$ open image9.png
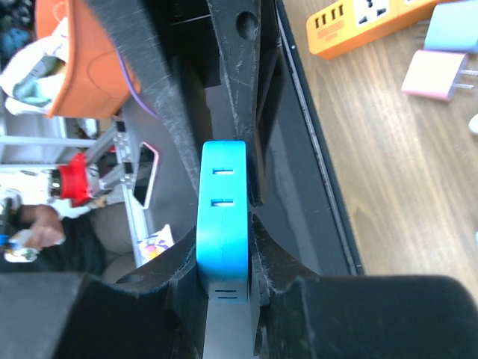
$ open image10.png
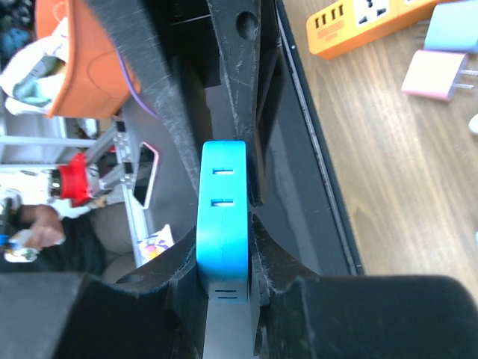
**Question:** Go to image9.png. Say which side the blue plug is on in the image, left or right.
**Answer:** right

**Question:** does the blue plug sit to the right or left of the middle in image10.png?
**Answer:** right

